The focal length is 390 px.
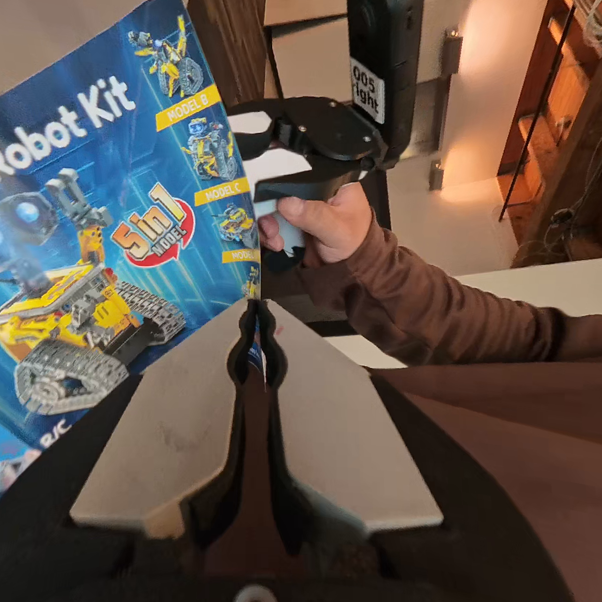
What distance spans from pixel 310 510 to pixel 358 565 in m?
0.013

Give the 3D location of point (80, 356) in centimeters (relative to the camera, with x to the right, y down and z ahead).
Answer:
(-10.0, 2.5, 16.2)

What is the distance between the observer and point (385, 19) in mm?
224

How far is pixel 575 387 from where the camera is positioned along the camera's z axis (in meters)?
0.274

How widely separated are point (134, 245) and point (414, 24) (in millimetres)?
194

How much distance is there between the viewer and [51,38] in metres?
0.234

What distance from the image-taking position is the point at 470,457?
76 mm

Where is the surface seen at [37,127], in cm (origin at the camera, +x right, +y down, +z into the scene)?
(-8.9, -5.7, 12.7)

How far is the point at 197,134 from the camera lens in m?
0.117

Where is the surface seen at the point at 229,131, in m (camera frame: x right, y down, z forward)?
(-0.027, -0.058, 0.142)

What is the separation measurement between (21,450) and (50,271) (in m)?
0.077

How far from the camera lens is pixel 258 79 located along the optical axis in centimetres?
447.6

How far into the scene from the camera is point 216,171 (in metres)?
0.121

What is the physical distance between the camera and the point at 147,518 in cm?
5.8

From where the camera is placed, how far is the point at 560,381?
11.18 inches

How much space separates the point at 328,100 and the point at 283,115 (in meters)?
0.038
